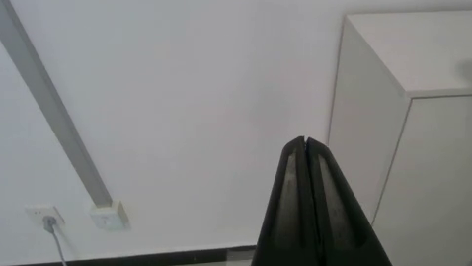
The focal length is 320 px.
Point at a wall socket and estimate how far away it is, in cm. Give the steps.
Position in the image: (38, 212)
Edges: (29, 216), (59, 214)
Size in the image = sqrt((59 - 29)^2 + (216 - 214)^2) = 30 px
True size: about 7.0 cm
Distance = focal length * true size / size in the image = 320 * 7.0 / 30 = 74.7 cm
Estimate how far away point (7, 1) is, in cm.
49.8
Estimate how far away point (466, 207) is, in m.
0.507
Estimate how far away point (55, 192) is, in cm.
74.3
